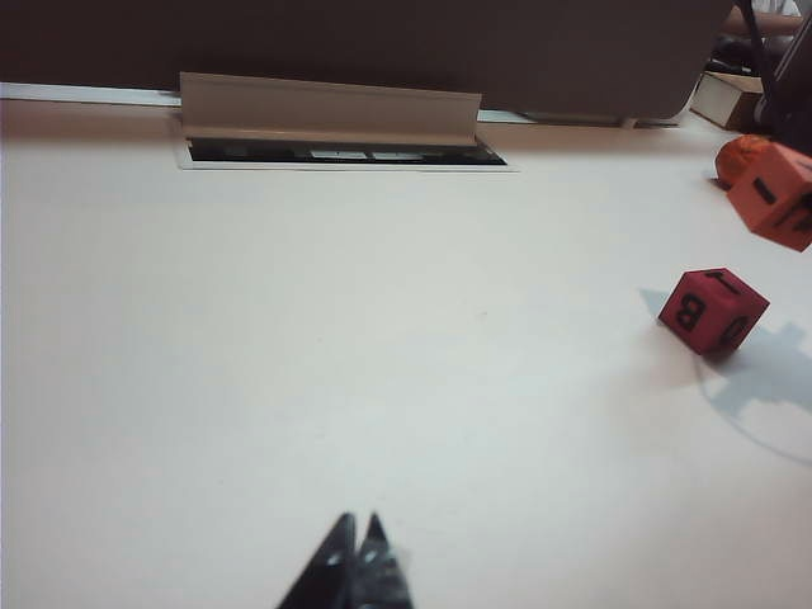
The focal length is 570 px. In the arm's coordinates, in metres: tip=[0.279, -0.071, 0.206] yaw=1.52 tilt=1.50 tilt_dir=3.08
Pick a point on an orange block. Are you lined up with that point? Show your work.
Orange block: pixel (778, 194)
Where the gripper would land if lowered straight down: below the image
Error right in the image ~ 0.271 m
Error up in the image ~ 0.331 m
Image right, in the arm's axes = (cos(yaw), sin(yaw)) = (cos(1.52), sin(1.52)) = (0.051, 0.999)
Image up, in the arm's axes = (-sin(yaw), cos(yaw)) = (-0.999, 0.051)
Move = error right * image right + error up * image up = 0.271 * (0.051, 0.999) + 0.331 * (-0.999, 0.051) = (-0.317, 0.288) m
Target = tip + move = (0.279, -0.071) + (-0.317, 0.288) = (-0.038, 0.217) m
Length of the move = sqrt((-0.317)**2 + 0.288**2) = 0.428 m
Lined up (within 0.02 m)? 0.428 >= 0.02, so no
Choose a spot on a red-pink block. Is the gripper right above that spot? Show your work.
Red-pink block: pixel (712, 308)
Where the gripper would land if lowered straight down: below the image
Error right in the image ~ 0.266 m
Error up in the image ~ 0.332 m
Image right, in the arm's axes = (cos(yaw), sin(yaw)) = (cos(1.52), sin(1.52)) = (0.051, 0.999)
Image up, in the arm's axes = (-sin(yaw), cos(yaw)) = (-0.999, 0.051)
Move = error right * image right + error up * image up = 0.266 * (0.051, 0.999) + 0.332 * (-0.999, 0.051) = (-0.318, 0.283) m
Target = tip + move = (0.279, -0.071) + (-0.318, 0.283) = (-0.039, 0.212) m
Length of the move = sqrt((-0.318)**2 + 0.283**2) = 0.426 m
Lined up (within 0.02 m)? 0.426 >= 0.02, so no
